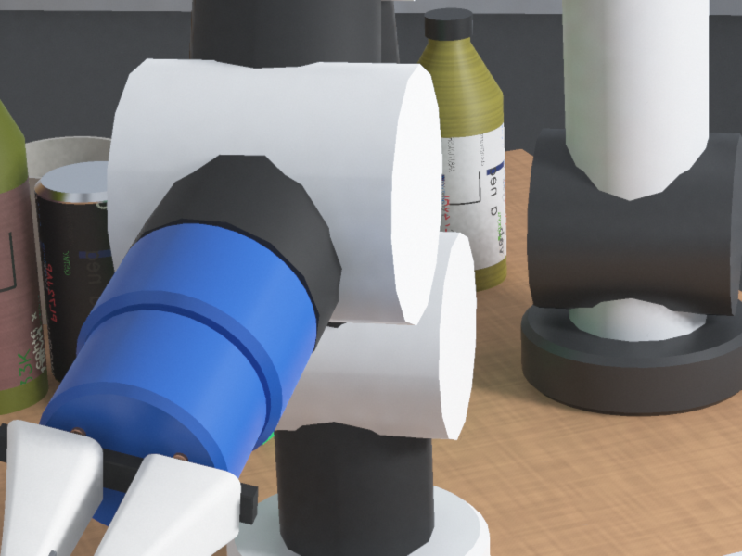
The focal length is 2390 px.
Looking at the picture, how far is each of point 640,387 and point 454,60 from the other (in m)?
0.268

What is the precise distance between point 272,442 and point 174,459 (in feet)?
1.864

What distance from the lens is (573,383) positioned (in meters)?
1.321

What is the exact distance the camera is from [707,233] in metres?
1.286

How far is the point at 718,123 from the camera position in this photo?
407.8 cm

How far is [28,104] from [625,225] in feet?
10.398

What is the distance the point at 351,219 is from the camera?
0.821 m

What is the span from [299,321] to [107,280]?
0.570 metres

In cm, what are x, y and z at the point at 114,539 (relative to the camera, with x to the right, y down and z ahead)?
(-7.7, 7.8, 71.3)

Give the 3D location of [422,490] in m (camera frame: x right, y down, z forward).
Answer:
(0.024, 0.098, 1.098)

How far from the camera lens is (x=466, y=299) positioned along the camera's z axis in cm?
109.4

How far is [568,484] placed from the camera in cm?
124.1

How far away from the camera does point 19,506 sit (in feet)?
2.365

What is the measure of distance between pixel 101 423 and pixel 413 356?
1.010ft

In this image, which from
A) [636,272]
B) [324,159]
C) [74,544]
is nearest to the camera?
[74,544]

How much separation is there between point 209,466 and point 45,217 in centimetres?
62.4

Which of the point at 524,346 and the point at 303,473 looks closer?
the point at 303,473

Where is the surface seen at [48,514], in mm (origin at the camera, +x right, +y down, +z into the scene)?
(-97, 71, 719)

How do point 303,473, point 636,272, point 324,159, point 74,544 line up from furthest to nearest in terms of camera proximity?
point 636,272
point 303,473
point 324,159
point 74,544

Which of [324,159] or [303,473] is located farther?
[303,473]

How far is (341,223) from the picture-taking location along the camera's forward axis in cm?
82.2

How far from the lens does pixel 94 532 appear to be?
3.974 feet
